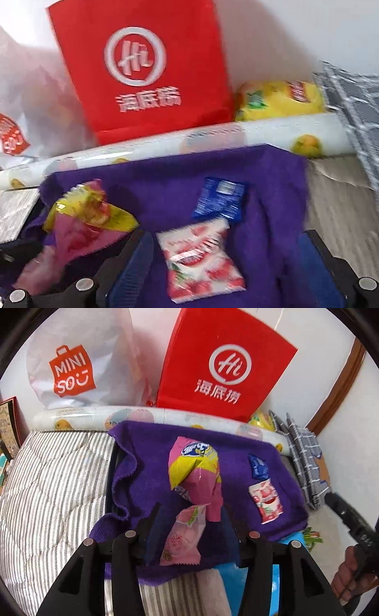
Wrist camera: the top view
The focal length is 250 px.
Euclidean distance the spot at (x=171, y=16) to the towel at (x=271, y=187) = 22.8 centimeters
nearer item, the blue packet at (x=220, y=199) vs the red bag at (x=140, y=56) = the blue packet
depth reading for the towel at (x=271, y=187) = 25.3 centimeters
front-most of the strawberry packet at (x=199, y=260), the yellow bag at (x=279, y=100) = the strawberry packet
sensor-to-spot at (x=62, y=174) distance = 35.6 centimeters
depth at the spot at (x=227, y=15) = 37.5 centimeters
